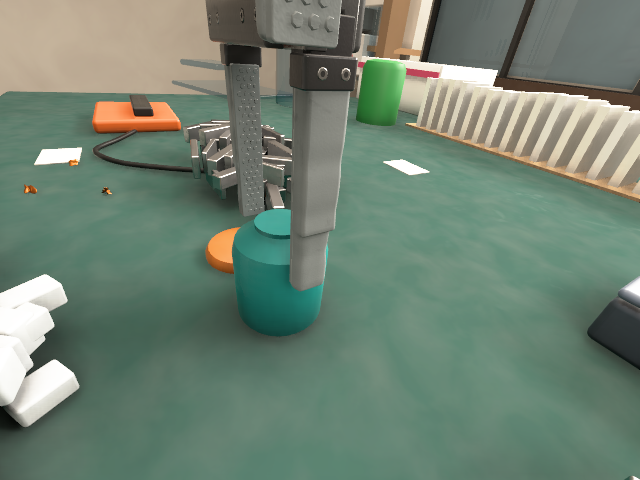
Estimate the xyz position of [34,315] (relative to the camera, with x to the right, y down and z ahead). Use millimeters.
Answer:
(-153, 40, 160)

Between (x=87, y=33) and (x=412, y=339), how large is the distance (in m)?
2.57

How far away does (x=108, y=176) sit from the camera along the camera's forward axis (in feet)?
1.32

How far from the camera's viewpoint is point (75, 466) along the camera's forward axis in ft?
0.45

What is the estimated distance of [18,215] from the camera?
30.5 centimetres

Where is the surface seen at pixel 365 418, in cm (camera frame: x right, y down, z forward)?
(2.5, 9.9, 16.5)

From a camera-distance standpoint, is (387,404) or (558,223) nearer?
(387,404)

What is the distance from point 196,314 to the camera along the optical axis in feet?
0.71

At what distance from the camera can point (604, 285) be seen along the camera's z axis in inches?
11.40

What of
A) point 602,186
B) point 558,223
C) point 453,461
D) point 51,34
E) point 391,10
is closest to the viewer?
point 453,461

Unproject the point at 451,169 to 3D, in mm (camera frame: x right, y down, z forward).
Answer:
(248, -133, 562)

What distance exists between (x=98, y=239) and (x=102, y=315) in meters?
0.11

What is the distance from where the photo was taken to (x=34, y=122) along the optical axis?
58.8 centimetres

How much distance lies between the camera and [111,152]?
1.584 feet

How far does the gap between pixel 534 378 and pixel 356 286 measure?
13.5cm

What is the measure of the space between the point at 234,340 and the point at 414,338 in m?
0.13

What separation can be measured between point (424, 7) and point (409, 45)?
0.596ft

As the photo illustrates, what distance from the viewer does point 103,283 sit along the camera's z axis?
234 millimetres

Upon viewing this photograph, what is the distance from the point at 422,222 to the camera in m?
0.37

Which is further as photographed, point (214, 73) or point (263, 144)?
point (214, 73)

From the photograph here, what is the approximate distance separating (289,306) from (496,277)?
212 mm

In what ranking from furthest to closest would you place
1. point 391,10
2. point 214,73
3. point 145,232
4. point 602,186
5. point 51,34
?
point 214,73 → point 51,34 → point 391,10 → point 602,186 → point 145,232

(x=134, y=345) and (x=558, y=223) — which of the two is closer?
(x=134, y=345)
